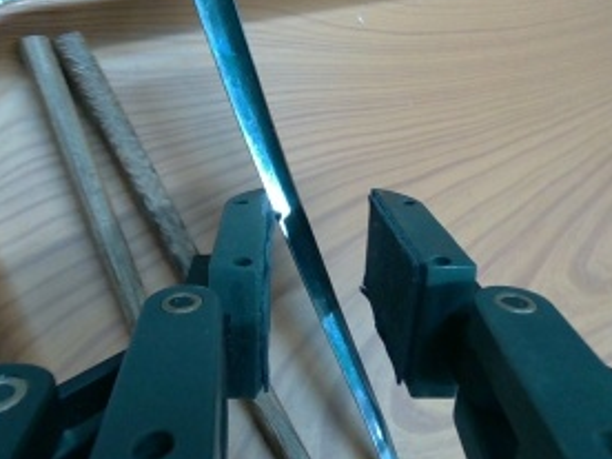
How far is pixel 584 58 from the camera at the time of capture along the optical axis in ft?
0.694

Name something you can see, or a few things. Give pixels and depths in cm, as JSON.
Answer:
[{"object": "spoon handle", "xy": [262, 154], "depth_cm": 8.8}]

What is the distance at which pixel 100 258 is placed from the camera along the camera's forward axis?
0.332 ft

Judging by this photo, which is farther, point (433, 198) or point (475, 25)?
point (475, 25)

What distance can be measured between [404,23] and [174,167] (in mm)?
95

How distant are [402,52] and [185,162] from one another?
0.084 metres

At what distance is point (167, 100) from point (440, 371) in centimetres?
8.6

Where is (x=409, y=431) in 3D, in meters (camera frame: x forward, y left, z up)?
(0.129, -0.027, -0.054)

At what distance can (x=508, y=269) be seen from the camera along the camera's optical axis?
0.161m

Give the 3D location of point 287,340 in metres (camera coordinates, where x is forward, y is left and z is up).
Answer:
(0.117, 0.005, -0.027)

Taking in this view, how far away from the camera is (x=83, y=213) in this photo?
10.2 centimetres

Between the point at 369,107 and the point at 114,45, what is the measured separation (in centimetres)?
7.3

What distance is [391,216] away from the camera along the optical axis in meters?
0.093

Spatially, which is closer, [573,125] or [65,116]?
[65,116]

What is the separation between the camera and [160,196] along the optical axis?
105 millimetres

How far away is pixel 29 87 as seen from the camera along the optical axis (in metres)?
0.101

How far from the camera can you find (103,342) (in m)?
0.099

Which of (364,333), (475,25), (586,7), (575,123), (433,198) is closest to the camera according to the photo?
(364,333)
